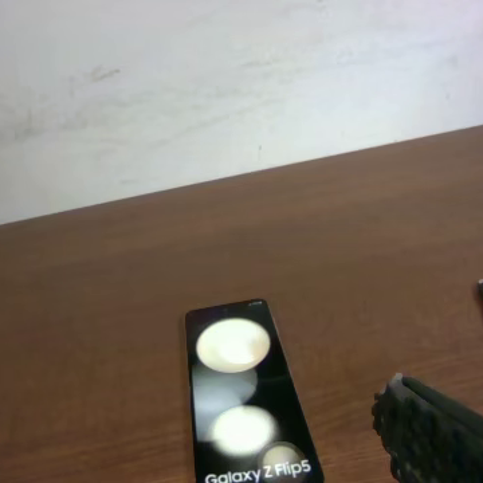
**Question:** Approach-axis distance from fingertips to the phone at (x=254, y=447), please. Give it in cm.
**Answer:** 10.8cm.

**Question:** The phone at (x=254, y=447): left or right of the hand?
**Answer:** Right.

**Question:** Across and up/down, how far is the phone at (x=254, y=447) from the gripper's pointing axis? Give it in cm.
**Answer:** Right by 4.1cm, down by 15.2cm.

